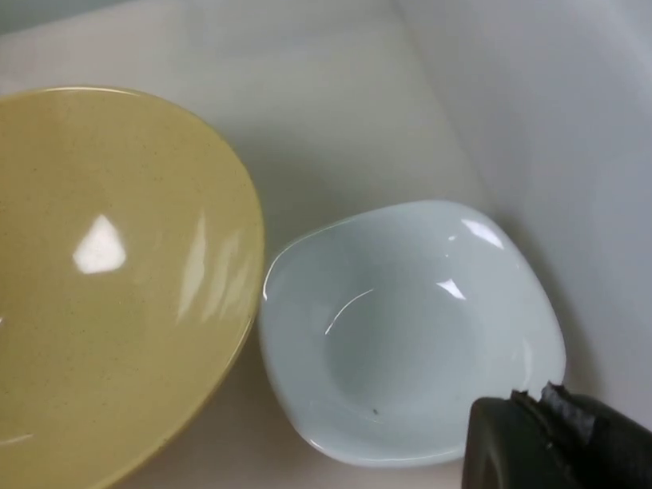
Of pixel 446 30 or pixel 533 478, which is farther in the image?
pixel 446 30

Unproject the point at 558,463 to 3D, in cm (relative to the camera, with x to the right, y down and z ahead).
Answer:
(3.0, 2.9, 9.6)

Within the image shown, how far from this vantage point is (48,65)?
1.633 ft

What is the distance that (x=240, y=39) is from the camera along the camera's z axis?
49.3 cm

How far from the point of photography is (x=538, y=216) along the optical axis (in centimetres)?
34.4

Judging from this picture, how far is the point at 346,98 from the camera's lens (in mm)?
452

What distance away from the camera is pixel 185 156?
0.340 metres

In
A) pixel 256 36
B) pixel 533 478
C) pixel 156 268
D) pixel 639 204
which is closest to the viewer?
pixel 533 478

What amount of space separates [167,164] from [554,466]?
281 millimetres

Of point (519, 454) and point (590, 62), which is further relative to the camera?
point (590, 62)

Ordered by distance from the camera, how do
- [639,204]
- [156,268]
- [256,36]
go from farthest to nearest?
[256,36]
[156,268]
[639,204]

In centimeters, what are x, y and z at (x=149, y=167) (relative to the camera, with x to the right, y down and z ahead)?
(-8.7, -3.8, 35.1)

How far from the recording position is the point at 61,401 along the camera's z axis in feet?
1.103

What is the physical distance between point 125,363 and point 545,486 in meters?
0.283

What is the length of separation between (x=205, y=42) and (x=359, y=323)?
247mm

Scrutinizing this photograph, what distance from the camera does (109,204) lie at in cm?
36.3

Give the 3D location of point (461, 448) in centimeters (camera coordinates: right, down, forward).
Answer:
(5.4, 8.2, 29.4)

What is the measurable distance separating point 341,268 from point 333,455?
9.8 cm

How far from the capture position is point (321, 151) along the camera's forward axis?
431 millimetres

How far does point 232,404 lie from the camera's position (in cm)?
34.7

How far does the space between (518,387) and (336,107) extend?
0.692ft

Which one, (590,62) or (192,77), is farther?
(192,77)

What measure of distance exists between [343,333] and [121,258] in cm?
12.1
